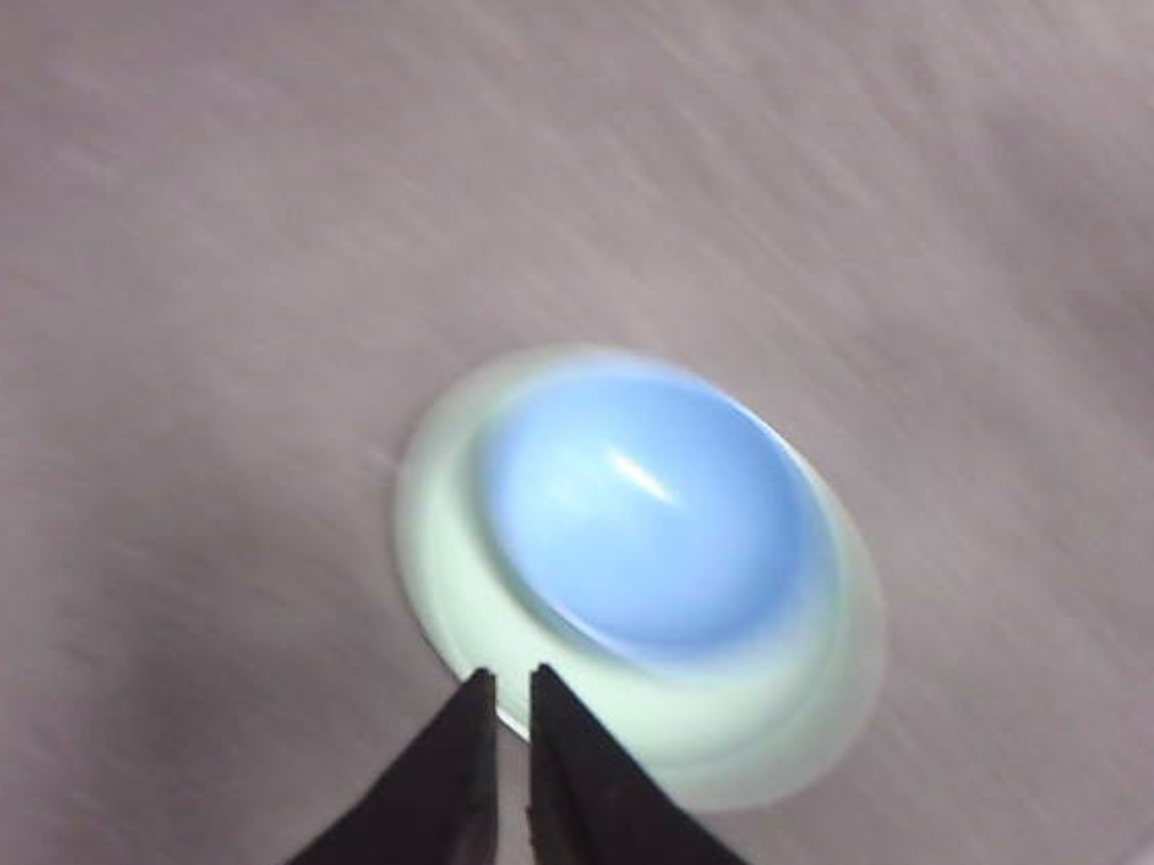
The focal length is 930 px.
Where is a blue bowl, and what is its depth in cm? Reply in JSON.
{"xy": [651, 516], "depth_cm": 43.2}
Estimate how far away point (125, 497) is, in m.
0.402
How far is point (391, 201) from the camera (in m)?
0.525
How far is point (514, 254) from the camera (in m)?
0.518
